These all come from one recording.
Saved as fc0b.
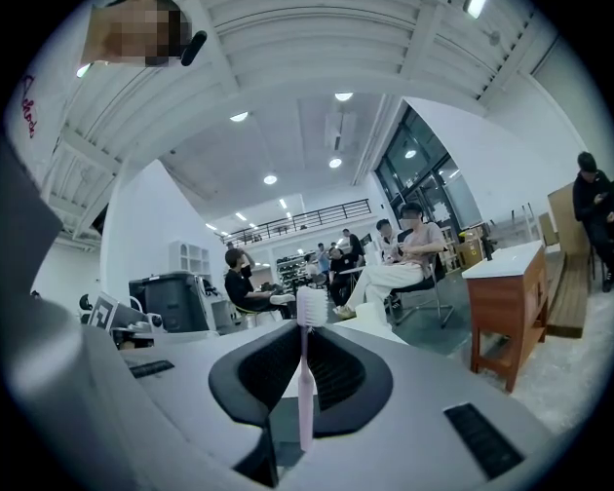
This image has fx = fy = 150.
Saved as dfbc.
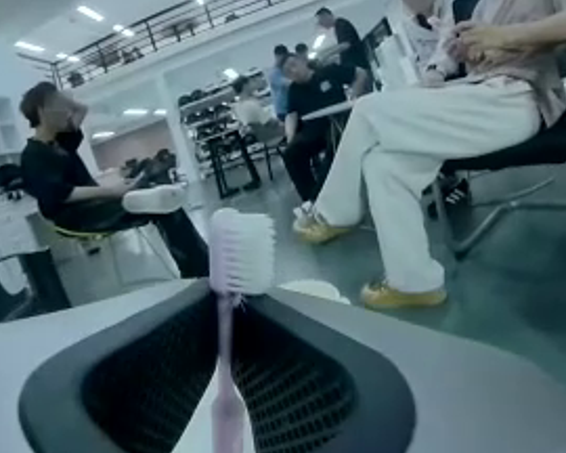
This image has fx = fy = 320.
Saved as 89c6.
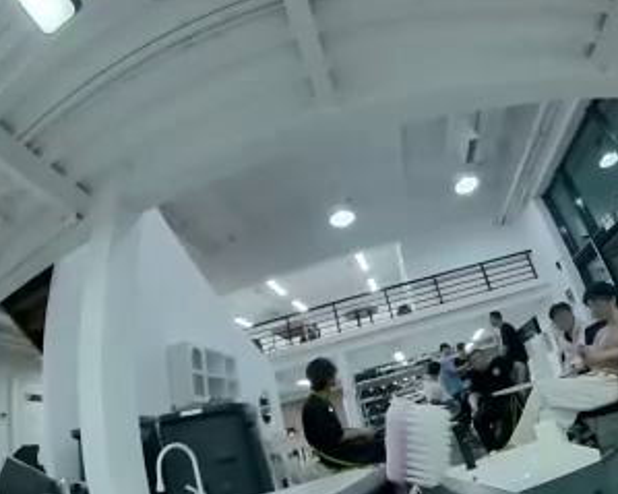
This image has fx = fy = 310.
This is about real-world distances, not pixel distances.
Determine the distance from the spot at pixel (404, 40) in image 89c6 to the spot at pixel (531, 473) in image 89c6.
208 cm.
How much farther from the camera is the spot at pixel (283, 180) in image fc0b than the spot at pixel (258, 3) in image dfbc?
174 cm.
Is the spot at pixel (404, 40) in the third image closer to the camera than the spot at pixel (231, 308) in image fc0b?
Yes.
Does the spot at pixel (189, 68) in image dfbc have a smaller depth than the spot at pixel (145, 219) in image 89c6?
No.
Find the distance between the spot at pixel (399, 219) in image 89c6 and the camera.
701 cm.
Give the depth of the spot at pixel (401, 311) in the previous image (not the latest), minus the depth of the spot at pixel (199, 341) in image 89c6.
-270 cm.
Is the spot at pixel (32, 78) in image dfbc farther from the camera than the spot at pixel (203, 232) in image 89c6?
No.
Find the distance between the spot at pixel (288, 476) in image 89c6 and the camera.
354 cm.
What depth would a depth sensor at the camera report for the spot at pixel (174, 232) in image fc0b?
242 cm.
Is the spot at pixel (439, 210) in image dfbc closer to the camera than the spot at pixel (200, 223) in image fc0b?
Yes.
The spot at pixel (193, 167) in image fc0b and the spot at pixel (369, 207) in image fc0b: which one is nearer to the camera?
The spot at pixel (193, 167) in image fc0b.
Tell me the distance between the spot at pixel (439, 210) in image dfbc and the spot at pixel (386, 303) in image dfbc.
37 cm.
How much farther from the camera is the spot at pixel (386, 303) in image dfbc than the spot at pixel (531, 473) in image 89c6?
50 cm.
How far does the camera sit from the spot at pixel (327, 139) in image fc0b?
478 cm.
